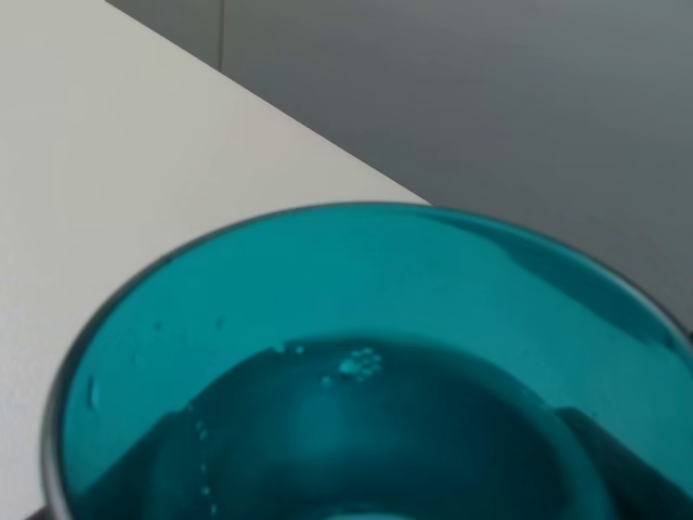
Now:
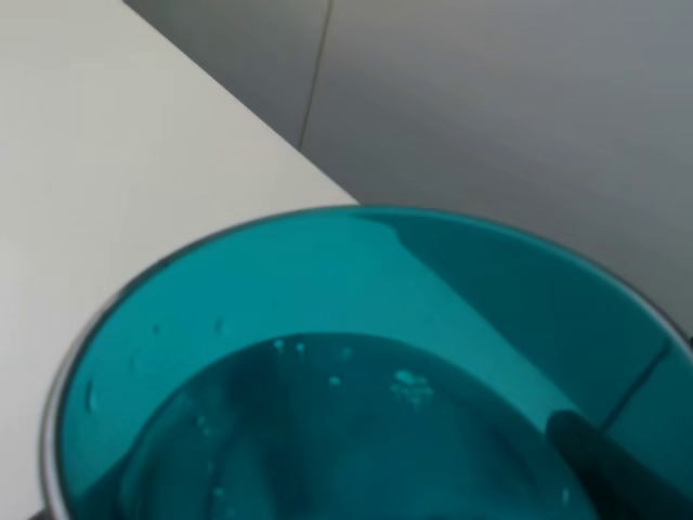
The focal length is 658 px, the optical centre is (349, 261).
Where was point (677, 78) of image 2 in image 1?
out of view
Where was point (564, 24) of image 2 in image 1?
out of view
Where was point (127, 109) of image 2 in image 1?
out of view
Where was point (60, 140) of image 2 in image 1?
out of view
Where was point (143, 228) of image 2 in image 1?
out of view
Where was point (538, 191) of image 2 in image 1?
[530, 59]
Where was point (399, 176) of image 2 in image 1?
[339, 86]
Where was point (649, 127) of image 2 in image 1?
out of view
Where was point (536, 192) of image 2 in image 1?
[527, 62]
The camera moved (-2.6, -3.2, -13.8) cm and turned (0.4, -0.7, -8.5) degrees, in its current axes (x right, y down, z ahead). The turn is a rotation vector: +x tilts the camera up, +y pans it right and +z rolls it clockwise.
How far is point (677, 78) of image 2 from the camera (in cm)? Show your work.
Match in image 1: out of view, so can't triangulate
Estimated depth ≈ 37.1 cm
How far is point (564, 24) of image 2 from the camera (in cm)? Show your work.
Match in image 1: out of view, so can't triangulate
Estimated depth ≈ 40.2 cm
